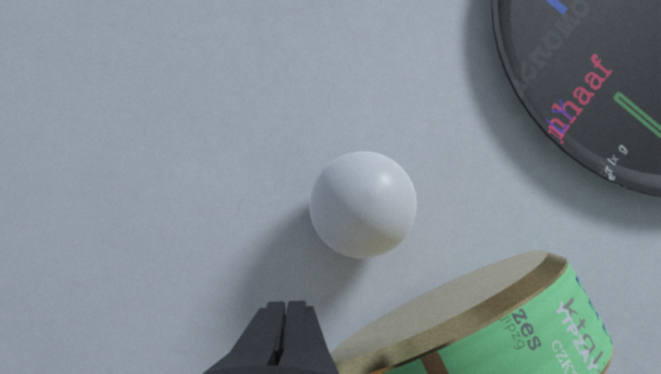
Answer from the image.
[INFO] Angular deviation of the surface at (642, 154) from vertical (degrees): 90 deg
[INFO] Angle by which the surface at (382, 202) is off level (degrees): 10 deg
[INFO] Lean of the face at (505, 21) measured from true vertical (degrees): 66 deg
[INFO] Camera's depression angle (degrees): 76 deg
